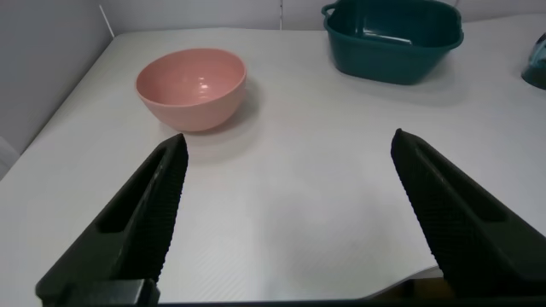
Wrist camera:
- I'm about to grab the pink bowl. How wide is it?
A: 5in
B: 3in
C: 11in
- A
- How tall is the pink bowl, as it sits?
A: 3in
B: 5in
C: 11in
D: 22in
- A
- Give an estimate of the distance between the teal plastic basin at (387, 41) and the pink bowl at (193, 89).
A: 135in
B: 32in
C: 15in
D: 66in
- C
